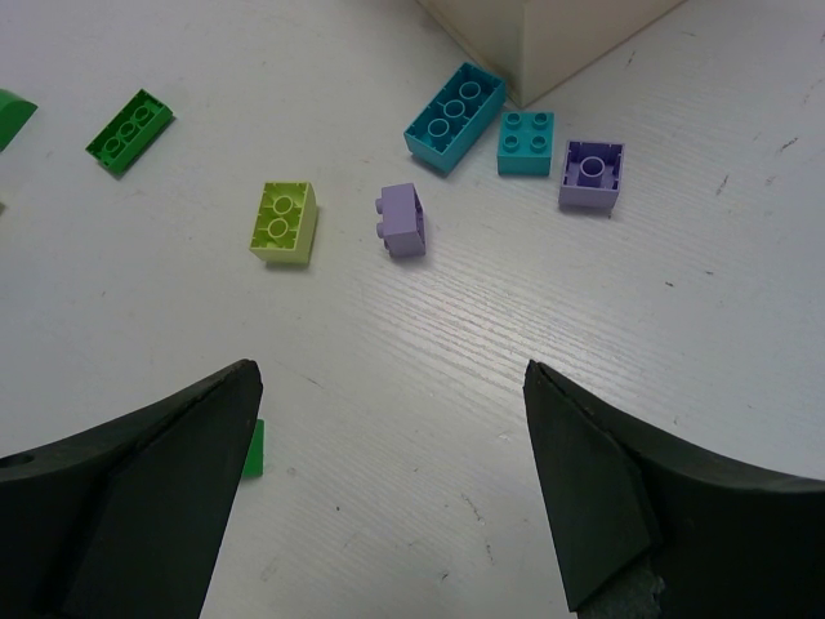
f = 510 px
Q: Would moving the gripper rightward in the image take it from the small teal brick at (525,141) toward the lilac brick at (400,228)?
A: no
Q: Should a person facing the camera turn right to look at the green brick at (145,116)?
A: yes
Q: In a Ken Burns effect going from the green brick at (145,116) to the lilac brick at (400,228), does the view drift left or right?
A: right
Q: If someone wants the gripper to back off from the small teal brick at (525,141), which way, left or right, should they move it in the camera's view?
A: left
